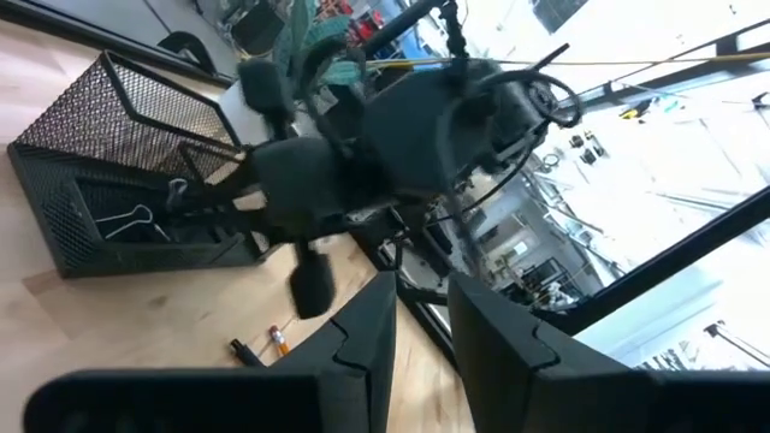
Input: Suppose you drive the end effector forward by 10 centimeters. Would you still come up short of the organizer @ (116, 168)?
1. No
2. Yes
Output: 2
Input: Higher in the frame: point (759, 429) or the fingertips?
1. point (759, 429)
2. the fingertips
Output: 2
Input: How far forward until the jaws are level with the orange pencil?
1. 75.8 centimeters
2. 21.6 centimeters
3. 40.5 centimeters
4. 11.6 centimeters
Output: 2
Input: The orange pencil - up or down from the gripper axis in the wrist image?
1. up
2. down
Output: 2
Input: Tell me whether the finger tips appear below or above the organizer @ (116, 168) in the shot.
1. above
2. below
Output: 2
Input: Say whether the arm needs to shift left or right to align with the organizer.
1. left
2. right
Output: 1
